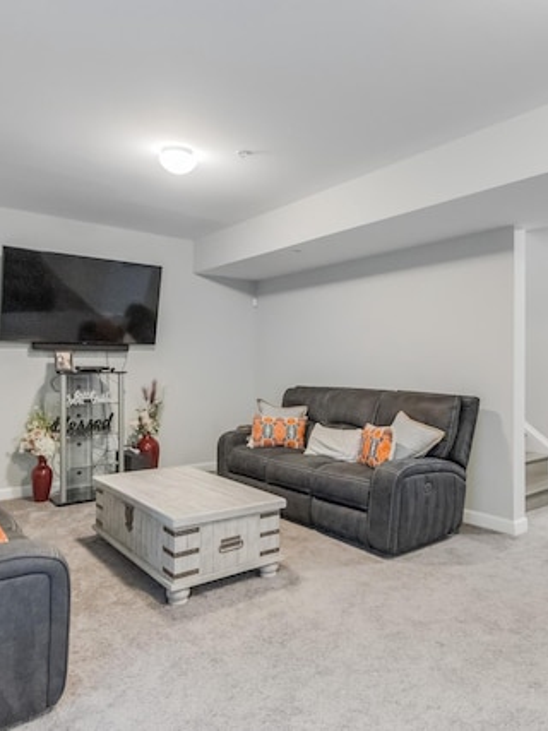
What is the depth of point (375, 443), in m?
3.791
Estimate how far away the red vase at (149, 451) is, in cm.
508.2
